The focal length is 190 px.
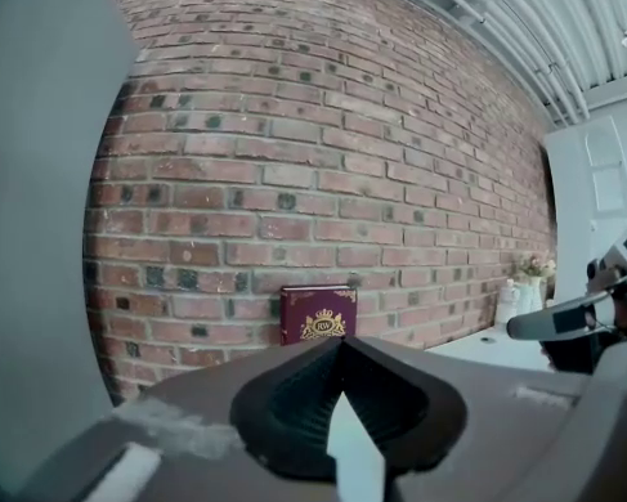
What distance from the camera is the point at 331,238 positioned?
17.15 inches

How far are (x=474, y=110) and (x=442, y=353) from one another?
97.4cm

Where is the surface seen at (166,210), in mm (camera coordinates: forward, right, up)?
(359, -311, 80)

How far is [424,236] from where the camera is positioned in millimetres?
493

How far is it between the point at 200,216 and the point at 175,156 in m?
0.150

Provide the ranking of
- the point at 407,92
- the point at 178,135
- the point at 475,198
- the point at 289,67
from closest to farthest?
1. the point at 178,135
2. the point at 289,67
3. the point at 407,92
4. the point at 475,198

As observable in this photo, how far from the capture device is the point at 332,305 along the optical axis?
0.392m

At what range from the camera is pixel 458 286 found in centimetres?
53.4

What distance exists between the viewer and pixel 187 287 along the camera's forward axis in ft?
1.232

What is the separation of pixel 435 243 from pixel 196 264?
615mm

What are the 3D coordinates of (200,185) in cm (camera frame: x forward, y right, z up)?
(37.1, -24.1, 13.3)

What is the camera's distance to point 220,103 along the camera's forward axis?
1.194 feet

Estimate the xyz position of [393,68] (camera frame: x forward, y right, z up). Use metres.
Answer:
(0.450, 0.249, 0.603)

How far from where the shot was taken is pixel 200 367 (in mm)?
384

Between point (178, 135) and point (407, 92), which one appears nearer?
point (178, 135)

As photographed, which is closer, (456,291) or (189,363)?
(189,363)

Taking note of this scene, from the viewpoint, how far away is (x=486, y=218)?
1.833 feet

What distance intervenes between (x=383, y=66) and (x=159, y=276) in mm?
848

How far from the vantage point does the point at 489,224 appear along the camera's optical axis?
56.6 centimetres

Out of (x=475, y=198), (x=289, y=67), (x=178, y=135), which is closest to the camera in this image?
(x=178, y=135)

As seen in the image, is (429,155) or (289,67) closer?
(289,67)

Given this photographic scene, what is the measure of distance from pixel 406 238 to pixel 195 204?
0.510 m

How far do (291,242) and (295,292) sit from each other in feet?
0.358
